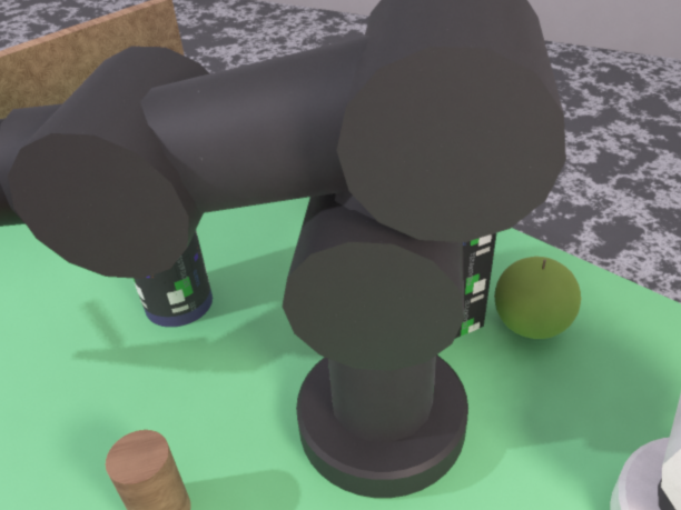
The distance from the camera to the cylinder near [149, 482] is 44.4 cm.
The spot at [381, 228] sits 35.9 cm from the camera.
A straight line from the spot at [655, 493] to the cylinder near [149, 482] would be 35.6 cm long.
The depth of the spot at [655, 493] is 45.5 cm.
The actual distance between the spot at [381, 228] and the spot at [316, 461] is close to 23.6 cm.
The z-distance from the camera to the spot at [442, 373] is 54.8 cm.
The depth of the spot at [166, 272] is 61.0 cm.
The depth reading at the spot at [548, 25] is 265.5 cm.
